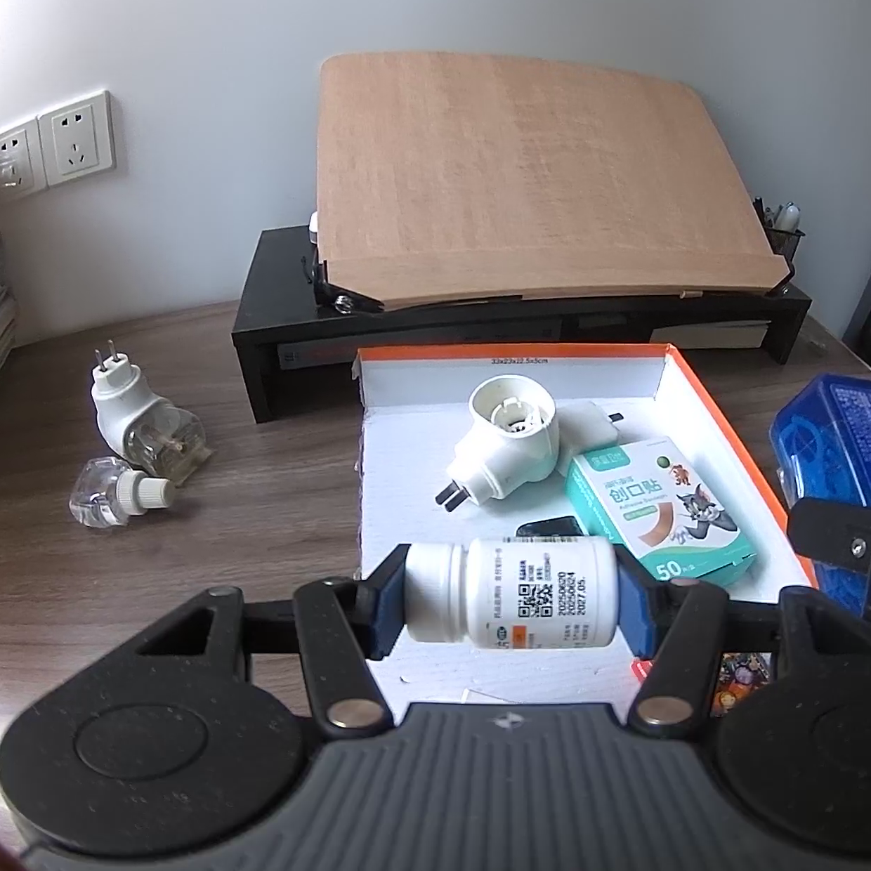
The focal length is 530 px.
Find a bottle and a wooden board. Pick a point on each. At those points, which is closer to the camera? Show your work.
Bottle: pixel (508, 593), depth: about 12.3 cm
Wooden board: pixel (469, 178), depth: about 36.2 cm
Comparison: 12.3 < 36.2
Closer to the camera: bottle
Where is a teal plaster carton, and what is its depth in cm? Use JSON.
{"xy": [637, 495], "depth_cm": 28.6}
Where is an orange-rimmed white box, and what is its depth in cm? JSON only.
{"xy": [414, 387], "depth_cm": 36.4}
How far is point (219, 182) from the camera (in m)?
0.407
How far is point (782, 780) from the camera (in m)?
0.043
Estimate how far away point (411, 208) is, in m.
0.344
